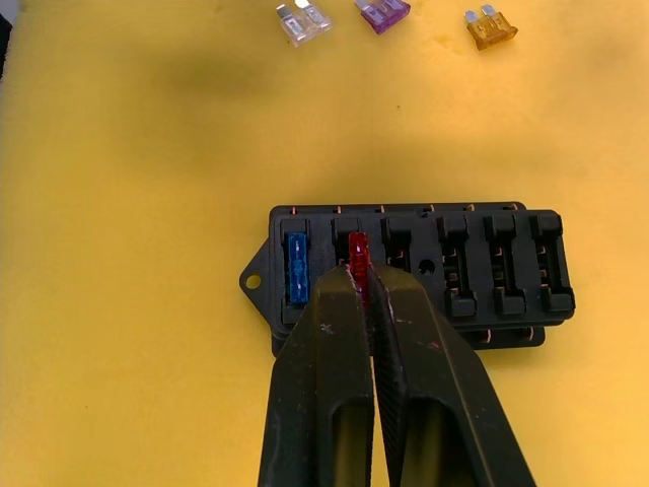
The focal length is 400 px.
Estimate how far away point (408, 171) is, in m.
0.15
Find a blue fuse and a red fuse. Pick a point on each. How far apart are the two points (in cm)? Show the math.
Blue fuse: at (296, 269), depth ≈ 11.7 cm
Red fuse: at (356, 252), depth ≈ 11.4 cm
Gap across the image ≈ 1.8 cm
Depth gap = 11.7 - 11.4 = 0.3 cm
Straight-line distance = √(gap across the image² + depth gap²) = √(1.8² + 0.3²) = 1.8 cm
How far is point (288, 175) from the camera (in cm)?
14.5
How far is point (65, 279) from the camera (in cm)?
12.9
